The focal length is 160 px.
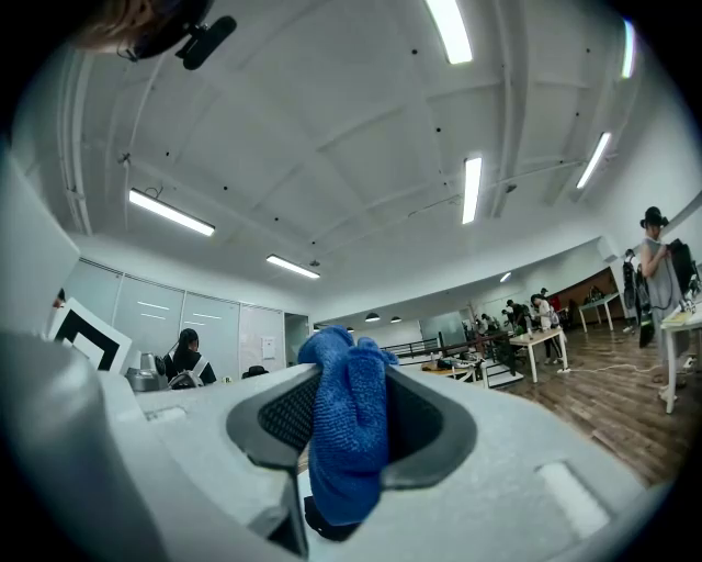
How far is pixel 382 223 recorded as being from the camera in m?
3.48

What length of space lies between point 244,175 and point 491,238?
4.97 metres

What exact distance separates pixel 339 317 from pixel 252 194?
138.84 inches

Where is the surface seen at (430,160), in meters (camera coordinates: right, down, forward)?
(1.226, -1.923, 2.106)

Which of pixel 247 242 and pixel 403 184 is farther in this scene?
pixel 247 242

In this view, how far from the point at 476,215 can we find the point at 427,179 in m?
1.69

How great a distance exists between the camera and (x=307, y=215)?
3027 mm

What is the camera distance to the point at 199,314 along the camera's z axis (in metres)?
2.28

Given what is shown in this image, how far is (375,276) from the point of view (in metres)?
4.28

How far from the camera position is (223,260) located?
2.94 metres

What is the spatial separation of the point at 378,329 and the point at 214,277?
221.25 inches

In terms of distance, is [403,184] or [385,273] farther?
[385,273]

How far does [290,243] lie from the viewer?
136.35 inches

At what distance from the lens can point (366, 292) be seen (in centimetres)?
429.2

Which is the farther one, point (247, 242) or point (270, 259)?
point (247, 242)

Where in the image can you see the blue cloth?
(349, 434)

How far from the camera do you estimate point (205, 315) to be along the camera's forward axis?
237.6 centimetres

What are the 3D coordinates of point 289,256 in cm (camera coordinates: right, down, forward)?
(-159.6, -68.2, 399.0)
